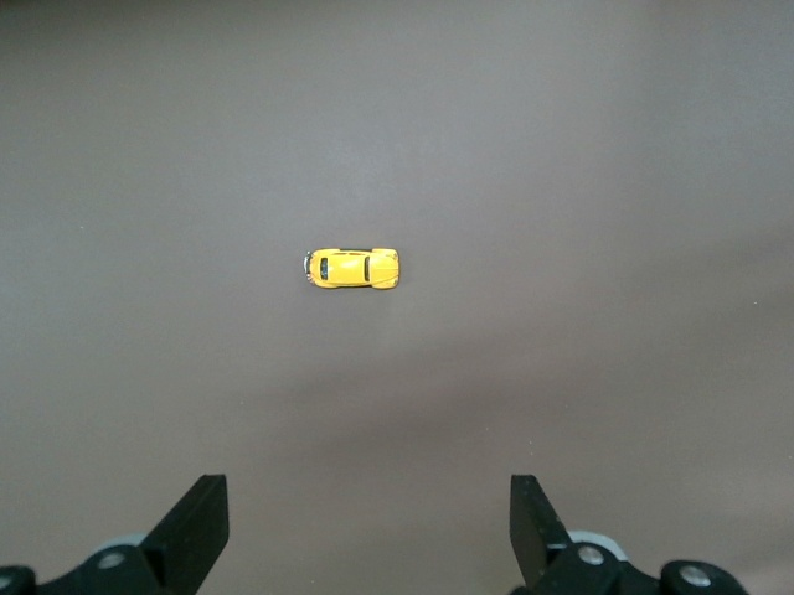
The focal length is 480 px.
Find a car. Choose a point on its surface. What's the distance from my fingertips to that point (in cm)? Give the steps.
Where the fingertips would meet: at (370, 484), depth ≈ 16.4 cm
Car: at (351, 268), depth ≈ 56.2 cm
Forward = object depth - fingertip depth = 56.2 - 16.4 = 39.8 cm
Right of the fingertips ≈ -4.7 cm
Down from the fingertips ≈ -10.3 cm
Distance = √(forward² + right² + down²) = √(39.8² + (-4.7)² + (-10.3)²) = 41.4 cm
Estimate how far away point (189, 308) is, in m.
0.58
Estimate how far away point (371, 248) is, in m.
0.58
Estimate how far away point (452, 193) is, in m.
0.58
